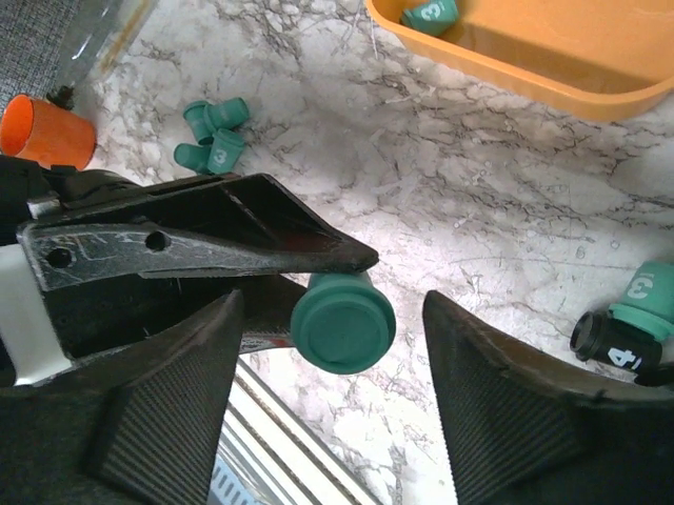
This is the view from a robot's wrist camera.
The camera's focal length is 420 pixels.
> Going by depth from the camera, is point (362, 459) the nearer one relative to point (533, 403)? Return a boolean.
False
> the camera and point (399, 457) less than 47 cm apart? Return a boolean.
True
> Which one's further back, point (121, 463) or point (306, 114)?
Point (306, 114)
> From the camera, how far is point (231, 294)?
~14.3 cm
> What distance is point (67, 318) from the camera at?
~16.1 cm
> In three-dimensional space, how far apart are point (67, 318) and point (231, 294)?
~7.3 cm
